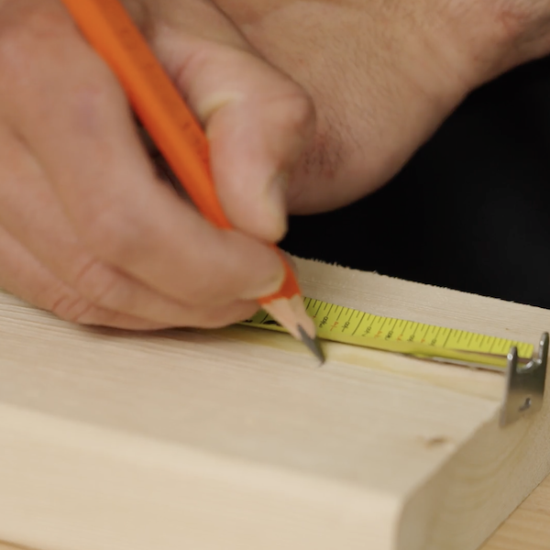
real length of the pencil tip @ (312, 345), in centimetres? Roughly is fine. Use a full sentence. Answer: Judging from the image, the pencil tip @ (312, 345) is about 1 centimetre long.
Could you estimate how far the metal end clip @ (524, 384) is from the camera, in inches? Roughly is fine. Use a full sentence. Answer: From where the picture was taken, the metal end clip @ (524, 384) is about 11 inches away.
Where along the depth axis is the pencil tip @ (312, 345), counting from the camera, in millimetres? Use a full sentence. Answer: The camera sees the pencil tip @ (312, 345) at a depth of 282 millimetres.
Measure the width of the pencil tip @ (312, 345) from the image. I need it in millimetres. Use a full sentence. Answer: To grasp the pencil tip @ (312, 345), the gripper must open about 3 millimetres.
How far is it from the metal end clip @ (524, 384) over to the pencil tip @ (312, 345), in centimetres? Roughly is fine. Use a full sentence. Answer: From the metal end clip @ (524, 384) to the pencil tip @ (312, 345) it is 5 centimetres.
